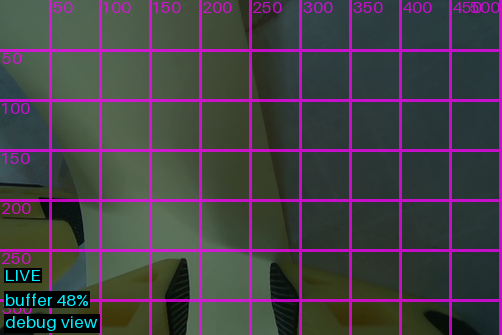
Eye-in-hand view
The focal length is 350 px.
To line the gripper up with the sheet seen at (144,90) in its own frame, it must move 0.05 m up.
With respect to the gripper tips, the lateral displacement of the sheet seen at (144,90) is 0.02 m left.
